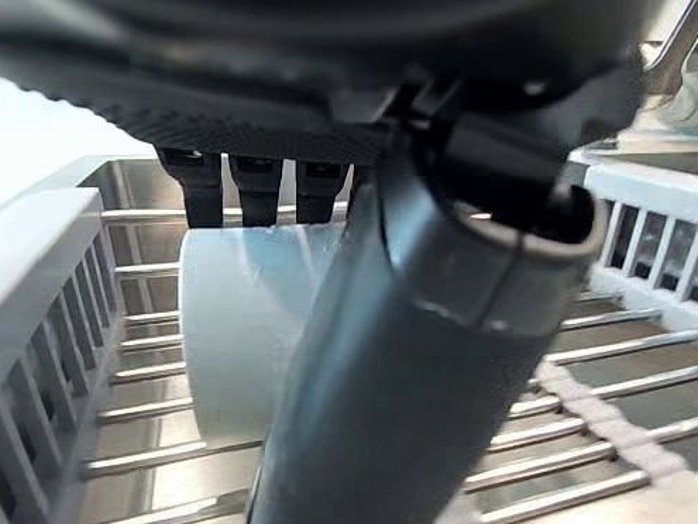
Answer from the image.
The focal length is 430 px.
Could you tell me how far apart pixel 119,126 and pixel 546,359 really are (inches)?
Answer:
approx 8.8 in
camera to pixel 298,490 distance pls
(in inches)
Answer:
Somewhere near 3.5 in.
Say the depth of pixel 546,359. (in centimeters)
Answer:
Estimated at 22.7 cm.
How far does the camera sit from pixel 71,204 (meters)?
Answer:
Depth: 0.186 m.
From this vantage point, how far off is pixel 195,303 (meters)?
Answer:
Maybe 0.107 m.
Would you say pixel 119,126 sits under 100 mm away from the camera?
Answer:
Yes
